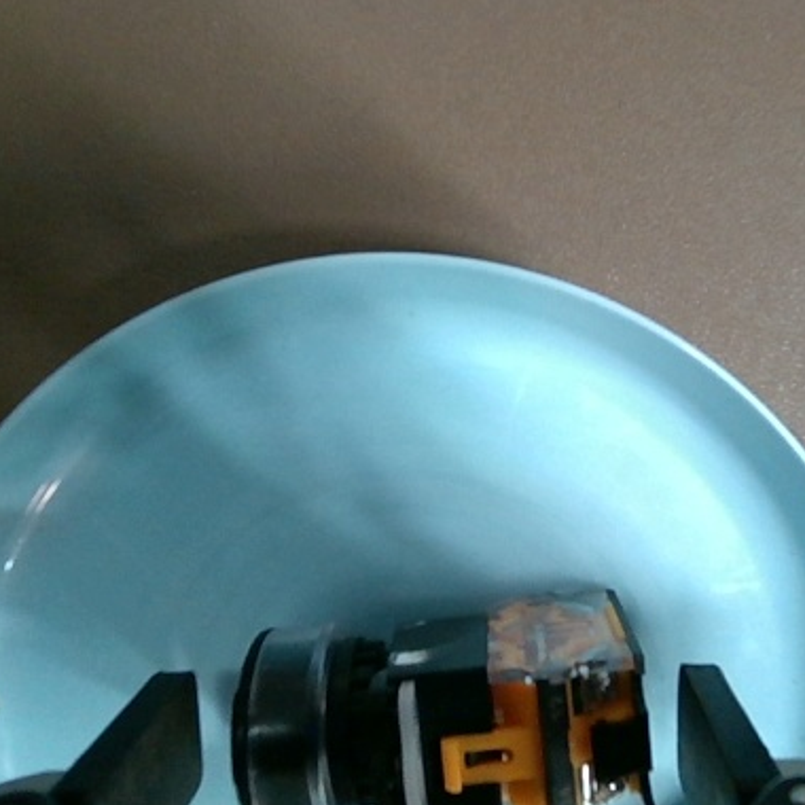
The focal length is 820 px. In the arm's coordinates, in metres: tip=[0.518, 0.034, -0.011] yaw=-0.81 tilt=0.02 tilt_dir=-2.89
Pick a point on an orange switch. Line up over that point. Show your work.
Orange switch: at (488, 729)
Going straight down, the gripper lands at: (442, 688)
Error right in the picture ≈ 0.010 m
Error up in the picture ≈ 0.011 m (as if seen from straight overhead; perspective puts the point's pixel below the landing spot)
Picture right, in the arm's axes = (cos(yaw), sin(yaw)) = (cos(-0.81), sin(-0.81)) = (0.689, -0.724)
Picture up, in the arm's axes = (-sin(yaw), cos(yaw)) = (0.724, 0.689)
Move = error right * picture right + error up * picture up = 0.010 * (0.689, -0.724) + 0.011 * (0.724, 0.689) = (0.015, 0.000) m
Target = tip + move = (0.518, 0.034) + (0.015, 0.000) = (0.533, 0.034) m
Distance to move = sqrt(0.015^2 + 0.000^2) = 0.015 m
Lined up already (within 0.02 m)? 0.015 < 0.02, so yes
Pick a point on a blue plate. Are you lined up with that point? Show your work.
Blue plate: at (405, 433)
Going straight down, the gripper lands at: (442, 688)
Error right in the picture ≈ -0.005 m
Error up in the picture ≈ 0.053 m
Picture right, in the arm's axes = (cos(yaw), sin(yaw)) = (cos(-0.81), sin(-0.81)) = (0.689, -0.724)
Picture up, in the arm's axes = (-sin(yaw), cos(yaw)) = (0.724, 0.689)
Move = error right * picture right + error up * picture up = -0.005 * (0.689, -0.724) + 0.053 * (0.724, 0.689) = (0.035, 0.040) m
Target = tip + move = (0.518, 0.034) + (0.035, 0.040) = (0.553, 0.074) m
Distance to move = sqrt(0.035^2 + 0.040^2) = 0.053 m
Lined up (within 0.02 m)? 0.053 >= 0.02, so no
